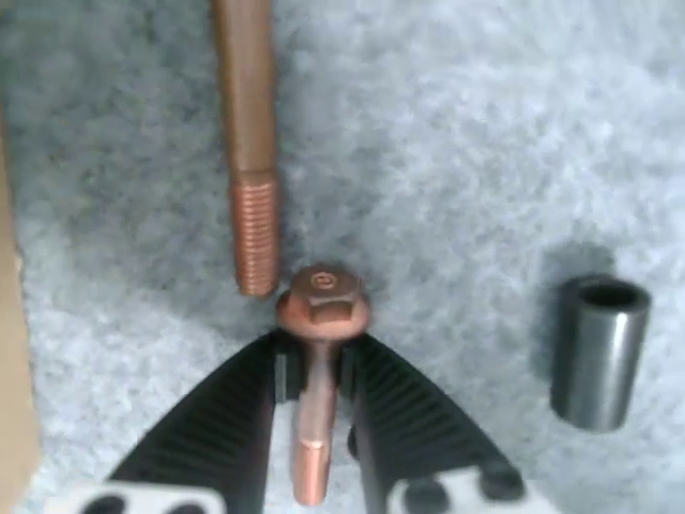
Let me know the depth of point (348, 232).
123 millimeters.
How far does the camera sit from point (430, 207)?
120 millimeters.
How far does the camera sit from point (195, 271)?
131 millimeters.
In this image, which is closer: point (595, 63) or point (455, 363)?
Point (595, 63).
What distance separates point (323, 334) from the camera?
110 millimeters.
